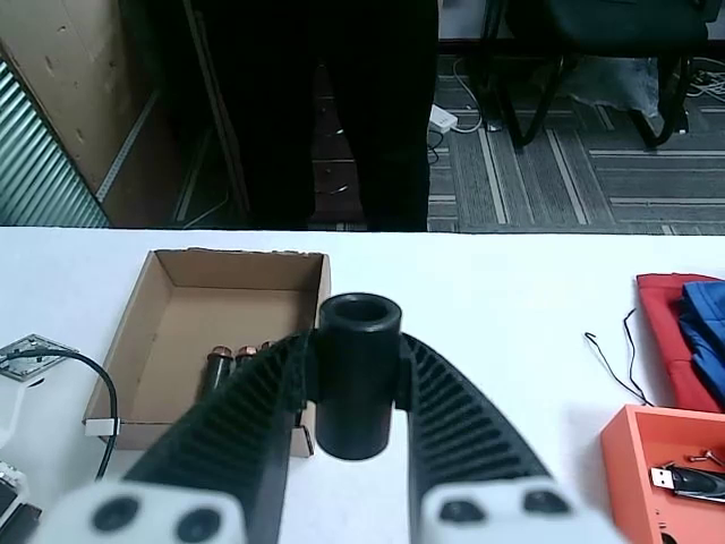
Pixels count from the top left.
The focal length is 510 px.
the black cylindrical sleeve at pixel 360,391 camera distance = 13.4 centimetres
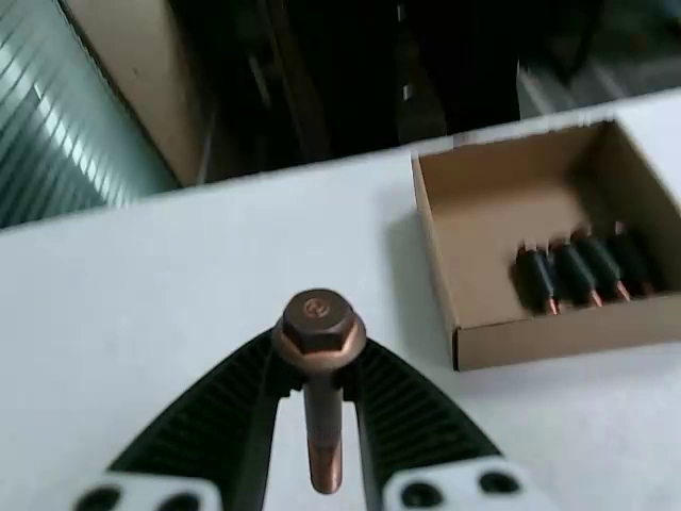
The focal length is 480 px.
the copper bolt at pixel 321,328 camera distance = 11.3 centimetres
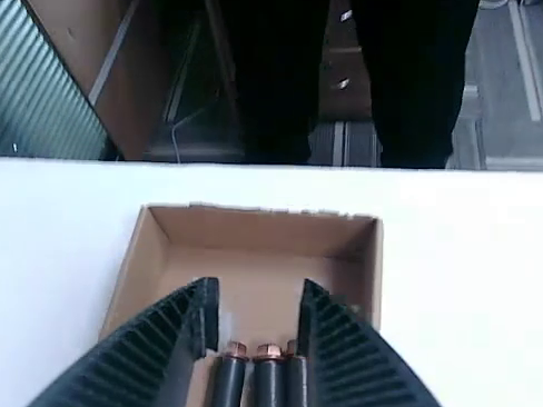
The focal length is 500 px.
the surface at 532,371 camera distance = 28.4 centimetres
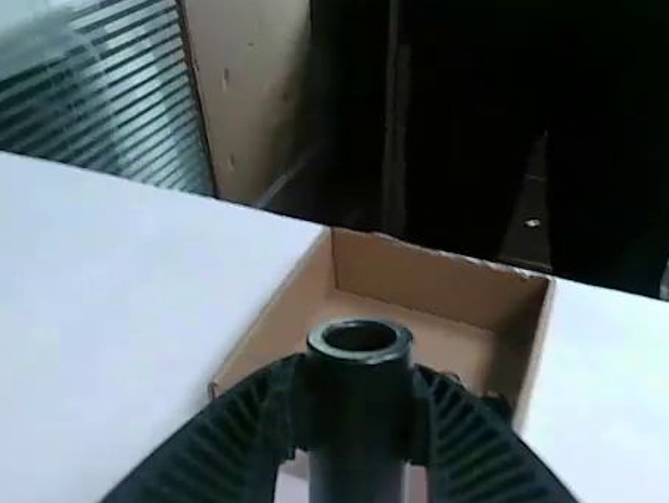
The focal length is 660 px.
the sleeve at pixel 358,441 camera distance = 13.3 centimetres
